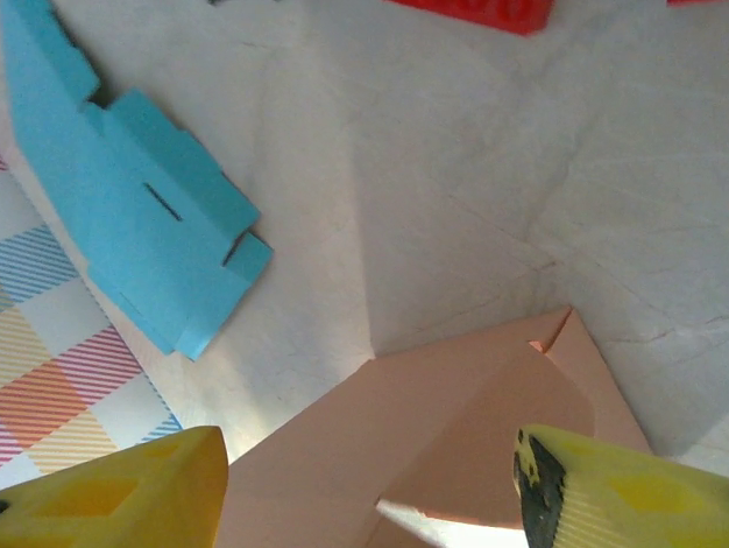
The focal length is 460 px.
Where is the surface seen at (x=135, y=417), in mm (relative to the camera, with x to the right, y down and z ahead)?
(-352, 221, 696)

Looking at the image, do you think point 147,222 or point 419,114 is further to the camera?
point 147,222

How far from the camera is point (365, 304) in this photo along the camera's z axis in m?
0.303

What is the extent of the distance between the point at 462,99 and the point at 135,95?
239mm

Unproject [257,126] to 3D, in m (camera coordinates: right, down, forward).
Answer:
(-0.066, -0.091, 0.283)

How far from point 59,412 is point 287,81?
2.030 feet

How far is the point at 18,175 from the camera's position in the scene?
585 millimetres

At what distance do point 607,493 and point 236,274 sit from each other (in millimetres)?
310

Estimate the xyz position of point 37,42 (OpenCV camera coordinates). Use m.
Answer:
(-0.252, -0.178, 0.349)

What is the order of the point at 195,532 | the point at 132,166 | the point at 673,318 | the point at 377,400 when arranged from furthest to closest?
the point at 132,166
the point at 377,400
the point at 673,318
the point at 195,532

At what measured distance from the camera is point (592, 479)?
67 millimetres

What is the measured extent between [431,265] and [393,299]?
4.1 centimetres

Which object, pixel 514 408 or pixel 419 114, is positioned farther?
pixel 419 114

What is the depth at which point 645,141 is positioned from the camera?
168 mm

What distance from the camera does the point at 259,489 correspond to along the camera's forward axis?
0.620 ft

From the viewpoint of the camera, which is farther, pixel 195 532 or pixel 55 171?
pixel 55 171

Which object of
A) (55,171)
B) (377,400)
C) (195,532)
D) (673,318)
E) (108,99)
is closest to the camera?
(195,532)

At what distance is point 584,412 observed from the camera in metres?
0.180

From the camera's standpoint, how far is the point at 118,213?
0.389 m

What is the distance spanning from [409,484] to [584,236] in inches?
5.09

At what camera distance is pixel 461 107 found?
20.2 centimetres

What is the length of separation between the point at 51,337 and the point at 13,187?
22.0 centimetres

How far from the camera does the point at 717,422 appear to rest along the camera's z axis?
20.1 centimetres
